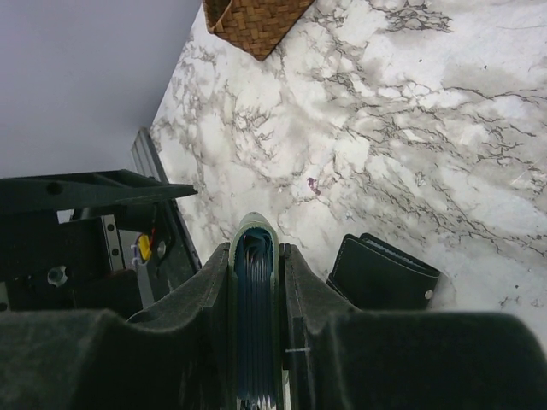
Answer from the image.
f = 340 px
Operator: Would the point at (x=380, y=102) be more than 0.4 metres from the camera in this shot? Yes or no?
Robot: no
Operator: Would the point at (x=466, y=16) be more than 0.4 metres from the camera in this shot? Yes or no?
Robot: no
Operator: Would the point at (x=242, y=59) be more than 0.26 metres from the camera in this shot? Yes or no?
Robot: yes
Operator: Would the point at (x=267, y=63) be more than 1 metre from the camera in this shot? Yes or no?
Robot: no
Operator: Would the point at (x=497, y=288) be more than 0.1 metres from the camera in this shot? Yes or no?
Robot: yes
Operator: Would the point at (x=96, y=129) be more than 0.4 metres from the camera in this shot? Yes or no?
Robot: yes
